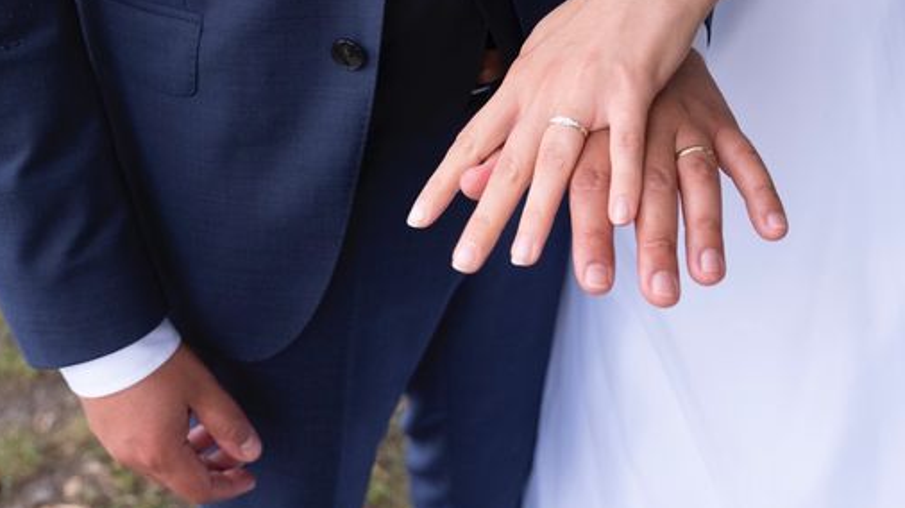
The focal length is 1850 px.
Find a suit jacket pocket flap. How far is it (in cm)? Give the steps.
Position in the image: (142, 43)
Endpoints: (79, 11), (195, 70)
Size in pixels = √((195 - 79)² + (70 - 11)²) = 130 px
Physical size ≈ 10.1 cm
Distance = focal length × physical size / size in pixels = 1850 × 10.1 / 130 = 143.7 cm
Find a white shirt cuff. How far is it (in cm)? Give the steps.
Position in the image: (124, 364)
Endpoints: (70, 389), (179, 337)
Size in pixels = √((179 - 70)² + (389 - 337)²) = 121 px
Physical size ≈ 9.3 cm
Distance = focal length × physical size / size in pixels = 1850 × 9.3 / 121 = 142.2 cm
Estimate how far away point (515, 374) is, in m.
1.794
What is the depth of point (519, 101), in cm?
126.2
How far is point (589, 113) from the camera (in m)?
1.241
